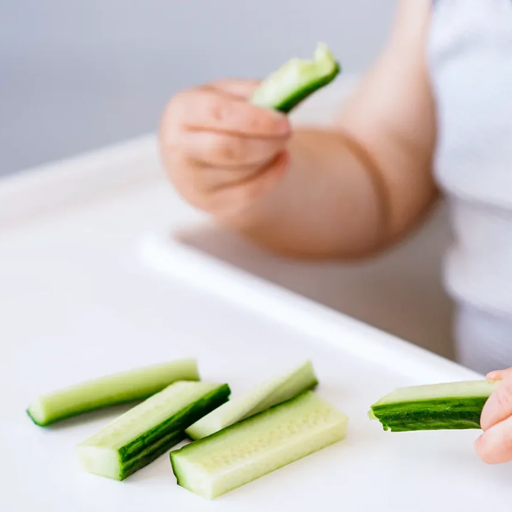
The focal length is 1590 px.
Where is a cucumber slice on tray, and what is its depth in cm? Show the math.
Location: (257, 445)
Edge pixels: (177, 478), (341, 413)
Span in pixels = √((341 − 177)² + (478 − 413)²) = 176 px
Real span ≈ 5.7 cm
Depth = focal length × real span / span in pixels = 1590 × 5.7 / 176 = 51.5 cm
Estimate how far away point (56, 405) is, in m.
0.536
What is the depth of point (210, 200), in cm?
67.4
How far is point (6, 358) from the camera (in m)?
0.585
